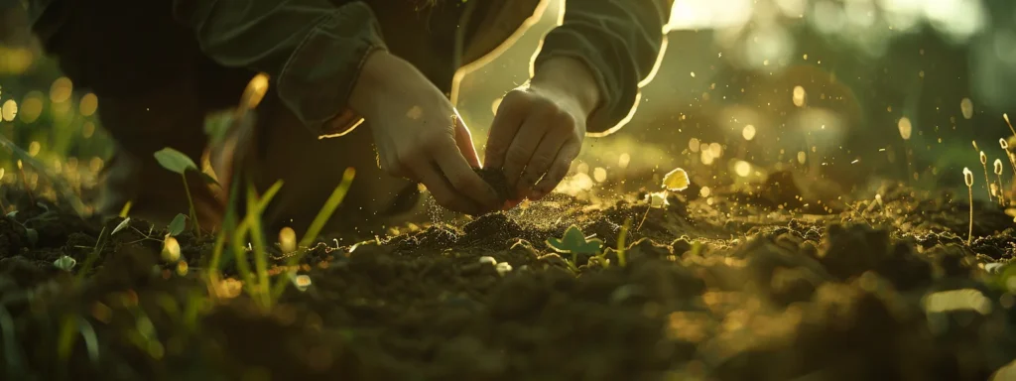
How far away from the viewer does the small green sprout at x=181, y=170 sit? ~33.6 inches
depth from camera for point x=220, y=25 ~41.5 inches
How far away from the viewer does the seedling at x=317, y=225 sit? ~28.8 inches
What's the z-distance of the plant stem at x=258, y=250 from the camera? ~25.3 inches
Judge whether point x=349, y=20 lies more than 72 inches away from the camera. nope
